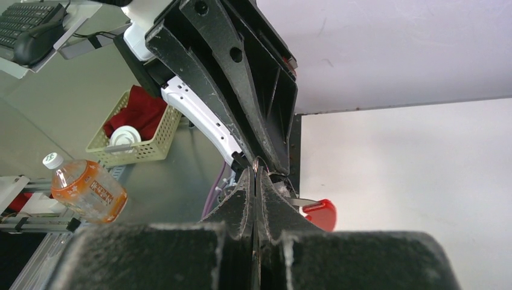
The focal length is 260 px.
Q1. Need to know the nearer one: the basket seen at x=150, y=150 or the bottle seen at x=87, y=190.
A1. bottle

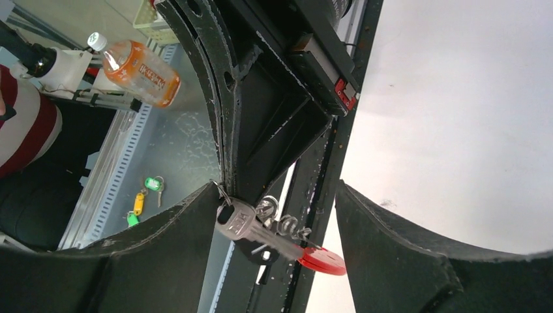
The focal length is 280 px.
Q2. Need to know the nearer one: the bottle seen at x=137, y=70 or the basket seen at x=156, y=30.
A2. bottle

